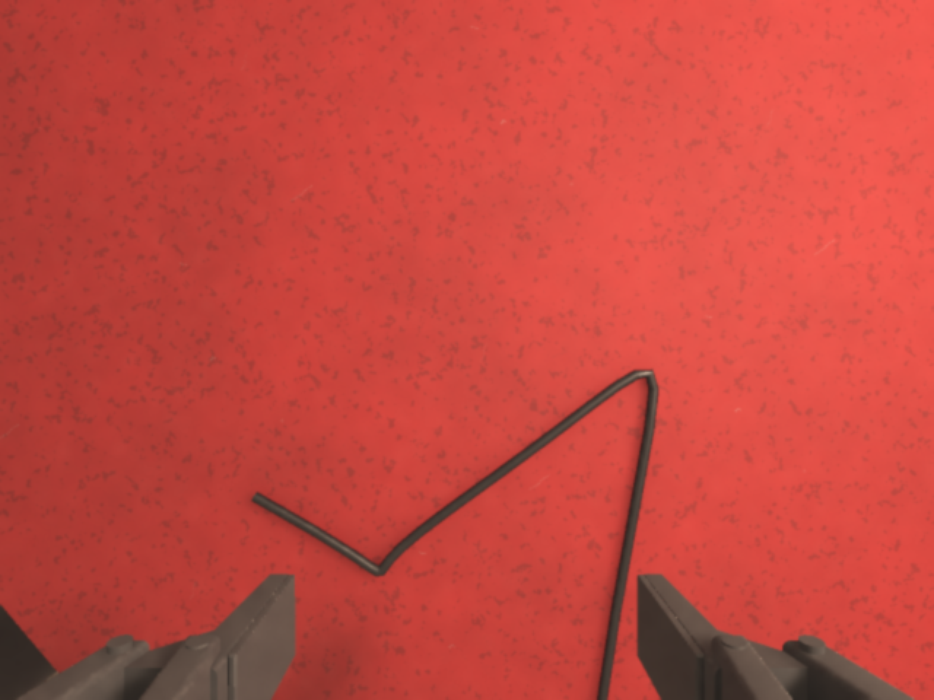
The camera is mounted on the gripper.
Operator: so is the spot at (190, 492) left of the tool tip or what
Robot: Yes
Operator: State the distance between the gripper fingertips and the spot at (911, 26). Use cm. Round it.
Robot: The spot at (911, 26) is 35 cm away.
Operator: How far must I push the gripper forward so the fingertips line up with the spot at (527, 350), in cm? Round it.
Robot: Approximately 13 cm.
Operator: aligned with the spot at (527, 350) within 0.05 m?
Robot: No
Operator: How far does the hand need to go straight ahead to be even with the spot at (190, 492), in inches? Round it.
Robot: Close to 5 in.
